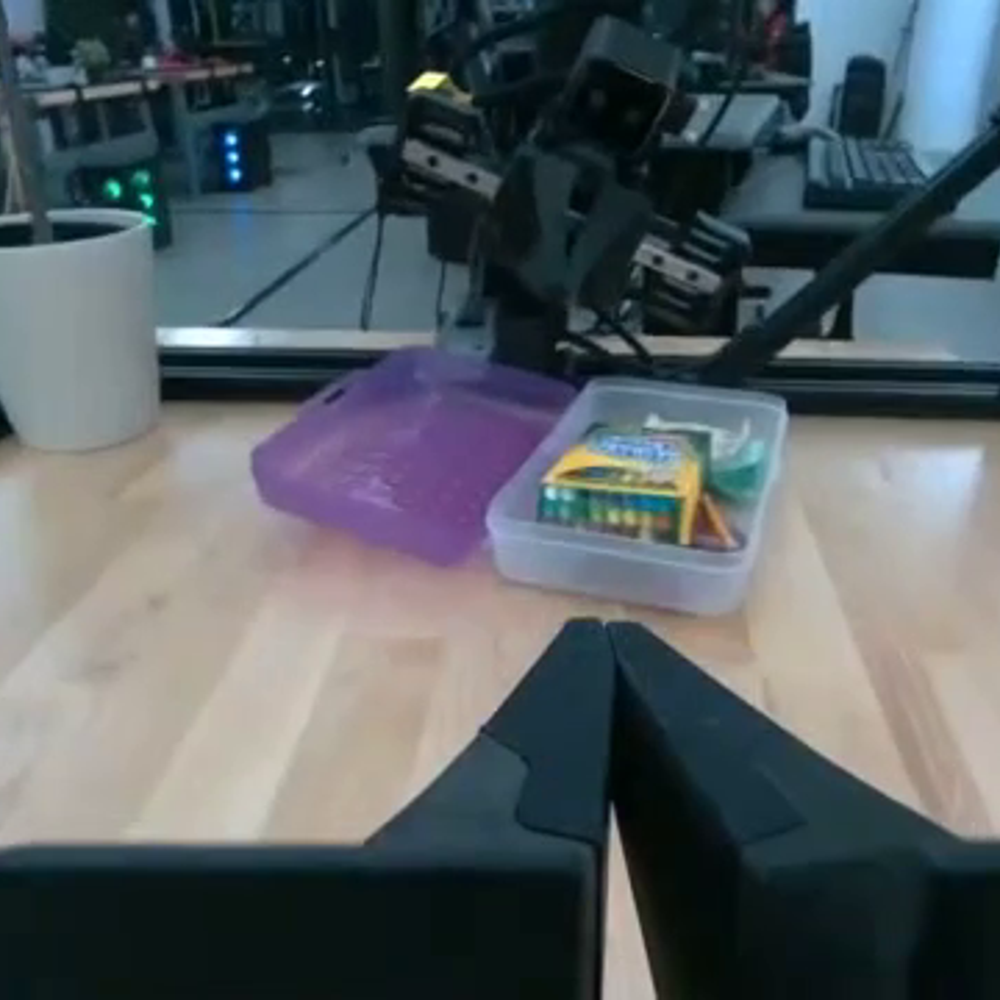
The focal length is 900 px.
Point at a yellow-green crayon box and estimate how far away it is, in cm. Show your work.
Location: (631, 493)
Endpoints: (554, 468), (699, 493)
Apparent span = sqrt((699 - 554)**2 + (493 - 468)**2) = 147 px
Physical span ~ 7.4 cm
Distance from the camera = focal length * physical span / apparent span = 900 * 7.4 / 147 = 45.3 cm
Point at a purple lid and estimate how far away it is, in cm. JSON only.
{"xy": [395, 456], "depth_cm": 54.6}
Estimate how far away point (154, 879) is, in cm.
3.5
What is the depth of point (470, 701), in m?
0.381
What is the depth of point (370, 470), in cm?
51.9
